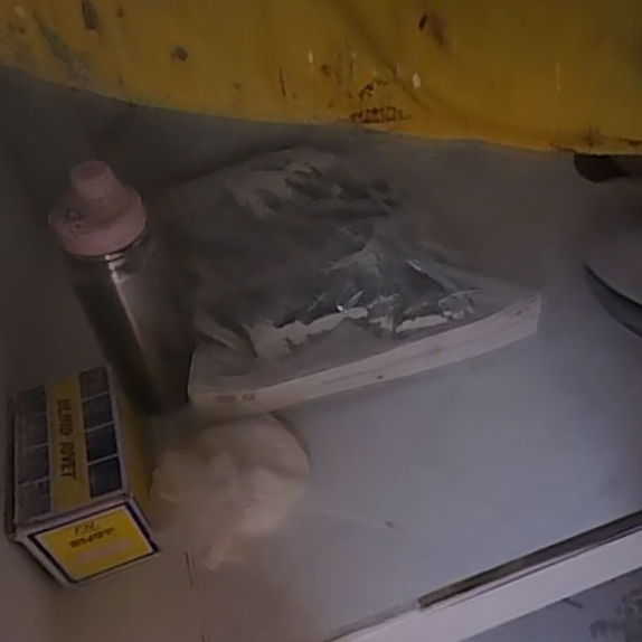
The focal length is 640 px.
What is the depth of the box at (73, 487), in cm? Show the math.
Edge pixels: (82, 371), (81, 581)
True size ≈ 16.9 cm
Size in pixels = √((82 − 81)² + (581 − 371)²) = 210 px
Distance from the camera = focal length × true size ÷ size in pixels = 640 × 16.9 ÷ 210 = 51.5 cm
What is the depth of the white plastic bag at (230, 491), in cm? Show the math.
Edge pixels: (173, 523), (296, 438)
True size ≈ 12.1 cm
Size in pixels = √((296 − 173)² + (523 − 438)²) = 150 px
Distance from the camera = focal length × true size ÷ size in pixels = 640 × 12.1 ÷ 150 = 51.6 cm
